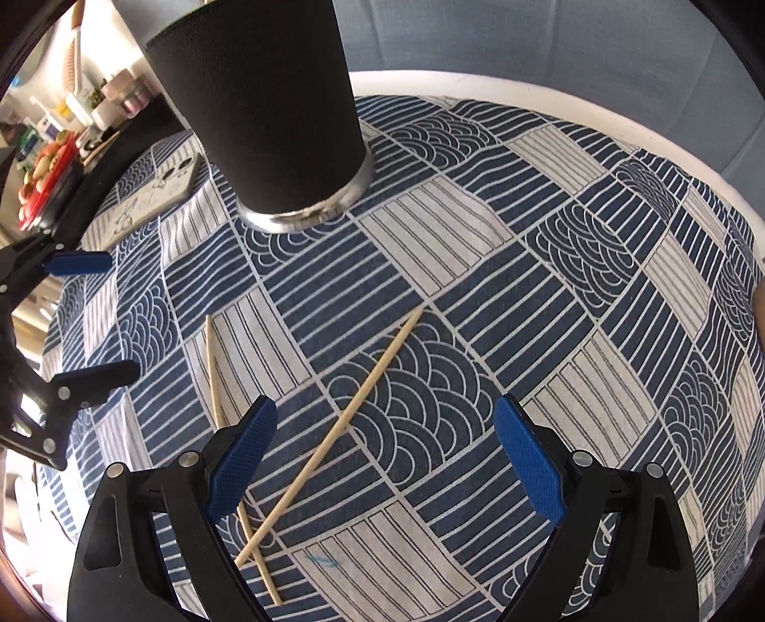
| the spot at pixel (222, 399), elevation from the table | 0.000 m |
